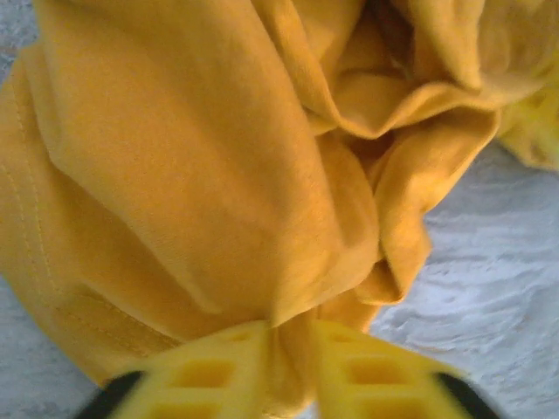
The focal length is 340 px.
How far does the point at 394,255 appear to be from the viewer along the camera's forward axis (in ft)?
0.336

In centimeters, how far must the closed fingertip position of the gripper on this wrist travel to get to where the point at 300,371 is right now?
1.4

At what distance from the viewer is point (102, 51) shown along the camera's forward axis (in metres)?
0.071

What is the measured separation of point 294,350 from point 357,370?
32 millimetres

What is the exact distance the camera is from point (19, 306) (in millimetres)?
95

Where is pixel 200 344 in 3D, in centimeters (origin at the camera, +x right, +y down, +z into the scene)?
(-1.8, 2.9, 7.5)

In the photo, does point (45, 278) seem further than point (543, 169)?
No

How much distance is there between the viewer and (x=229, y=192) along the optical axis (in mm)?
74

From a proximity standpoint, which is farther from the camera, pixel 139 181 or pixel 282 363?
pixel 282 363

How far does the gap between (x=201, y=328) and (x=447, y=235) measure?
4.70 inches

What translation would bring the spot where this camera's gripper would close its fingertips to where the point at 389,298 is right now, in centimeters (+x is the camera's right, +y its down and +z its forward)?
(3.3, -0.7, 1.7)

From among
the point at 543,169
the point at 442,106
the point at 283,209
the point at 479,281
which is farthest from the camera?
the point at 543,169

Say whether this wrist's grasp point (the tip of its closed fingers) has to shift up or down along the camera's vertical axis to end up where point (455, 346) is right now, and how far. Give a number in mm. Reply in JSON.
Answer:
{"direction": "down", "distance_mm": 25}

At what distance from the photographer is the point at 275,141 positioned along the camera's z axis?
6.8 cm

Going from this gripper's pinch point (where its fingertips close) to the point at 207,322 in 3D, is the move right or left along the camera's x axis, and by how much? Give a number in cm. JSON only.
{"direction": "left", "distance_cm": 2.1}

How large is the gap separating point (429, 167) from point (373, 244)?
0.097 feet

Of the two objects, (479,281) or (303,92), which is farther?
(479,281)

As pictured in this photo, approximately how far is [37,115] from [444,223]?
6.12 inches

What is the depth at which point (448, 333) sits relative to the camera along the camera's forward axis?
15.0 centimetres

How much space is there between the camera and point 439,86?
0.092m

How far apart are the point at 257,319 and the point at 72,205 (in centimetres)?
5.5

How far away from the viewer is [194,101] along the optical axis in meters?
0.071

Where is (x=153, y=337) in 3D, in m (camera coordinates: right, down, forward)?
(-0.036, 0.036, 0.095)

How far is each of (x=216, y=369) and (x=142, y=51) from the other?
68mm

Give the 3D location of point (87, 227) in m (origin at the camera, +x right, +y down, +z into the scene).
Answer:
(-0.051, 0.004, 0.088)

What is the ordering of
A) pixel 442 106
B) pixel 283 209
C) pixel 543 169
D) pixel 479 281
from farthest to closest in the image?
1. pixel 543 169
2. pixel 479 281
3. pixel 442 106
4. pixel 283 209

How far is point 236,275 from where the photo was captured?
7.9 cm
